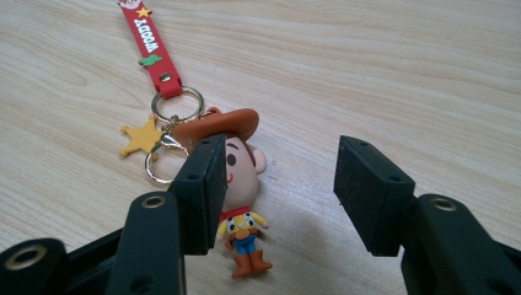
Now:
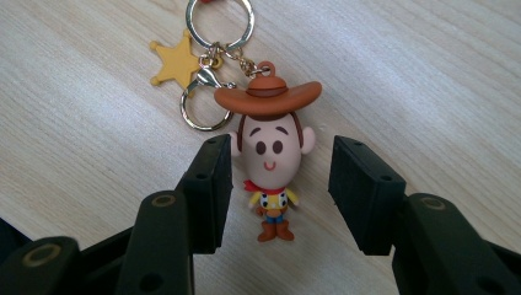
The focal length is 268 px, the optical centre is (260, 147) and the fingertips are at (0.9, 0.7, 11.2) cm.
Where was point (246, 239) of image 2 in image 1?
[218, 286]
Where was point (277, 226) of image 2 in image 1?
[251, 257]
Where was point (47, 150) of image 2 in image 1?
out of view
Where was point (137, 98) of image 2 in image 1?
[105, 171]
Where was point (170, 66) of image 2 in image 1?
[137, 140]
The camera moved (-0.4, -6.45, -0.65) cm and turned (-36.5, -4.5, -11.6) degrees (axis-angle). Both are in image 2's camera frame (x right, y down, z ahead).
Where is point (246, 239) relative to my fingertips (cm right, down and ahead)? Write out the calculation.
In image 1: (218, 286)
Lens distortion: small
Corrected for the turn = (218, 286) rotated by (36.5, 4.5, 11.6) degrees = (235, 97)
Shift in y = 97 - 239 = -142 px
Pixels from centre = 97 - 147 = -50 px
Depth = (focal length * move down - pixels from centre * move ahead) / shift = (268 * (-6.45) - (-50) * (-0.65)) / (-142) = (-1728.6 - 32.5) / (-142) = -1761.1 / (-142) = 12.4 cm
Right of the camera = (x - centre x) * depth / focal length = (246 - 260) * 12.4 / 268 = -0.6 cm
Down from the camera = (y - centre y) * depth / focal length = (239 - 147) * 12.4 / 268 = 4.3 cm
Offset = (right, down, depth) - fingertips = (-0.6, 4.3, 12.4) - (0.9, 0.7, 11.2) = (-1.5, 3.6, 1.2) cm
Between the fingers? no
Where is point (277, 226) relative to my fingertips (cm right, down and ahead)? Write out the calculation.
In image 1: (251, 257)
Lens distortion: small
Corrected for the turn = (251, 257) rotated by (36.5, 4.5, 11.6) degrees = (269, 79)
Shift in y = 79 - 226 = -147 px
Pixels from centre = 79 - 147 = -68 px
Depth = (focal length * move down - pixels from centre * move ahead) / shift = (268 * (-6.45) - (-68) * (-0.65)) / (-147) = (-1728.6 - 44.2) / (-147) = -1772.8 / (-147) = 12.1 cm
Right of the camera = (x - centre x) * depth / focal length = (277 - 260) * 12.1 / 268 = 0.8 cm
Down from the camera = (y - centre y) * depth / focal length = (226 - 147) * 12.1 / 268 = 3.6 cm
Offset = (right, down, depth) - fingertips = (0.8, 3.6, 12.1) - (0.9, 0.7, 11.2) = (-0.1, 2.9, 0.9) cm
Between the fingers? no
